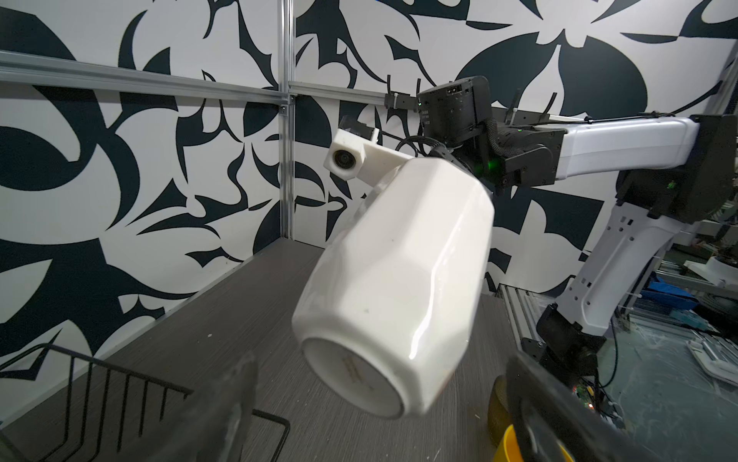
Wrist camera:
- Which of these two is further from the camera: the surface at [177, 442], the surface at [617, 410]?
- The surface at [617, 410]
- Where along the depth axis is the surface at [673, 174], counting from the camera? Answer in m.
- 0.307 meters
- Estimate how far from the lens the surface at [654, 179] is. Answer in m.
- 0.318 meters
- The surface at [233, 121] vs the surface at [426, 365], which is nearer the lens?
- The surface at [426, 365]
